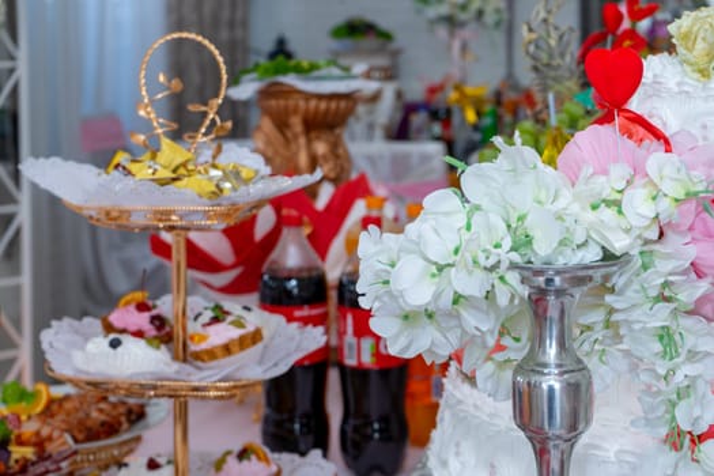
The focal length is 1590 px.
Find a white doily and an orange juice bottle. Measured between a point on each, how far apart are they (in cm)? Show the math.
White doily: pixel (143, 191), depth ≈ 163.0 cm
Orange juice bottle: pixel (422, 385), depth ≈ 201.0 cm
Gap in the image plane ≈ 38.3 cm
Depth gap = 201.0 − 163.0 = 38.0 cm
Straight-line distance = √(gap in the image plane² + depth gap²) = √(38.3² + 38.0²) = 54.0 cm
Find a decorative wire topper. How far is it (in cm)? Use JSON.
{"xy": [173, 153], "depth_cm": 168.9}
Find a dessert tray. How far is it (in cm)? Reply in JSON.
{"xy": [216, 370], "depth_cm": 168.8}
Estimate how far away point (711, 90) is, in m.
1.46
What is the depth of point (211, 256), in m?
2.05
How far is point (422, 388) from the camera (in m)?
2.01
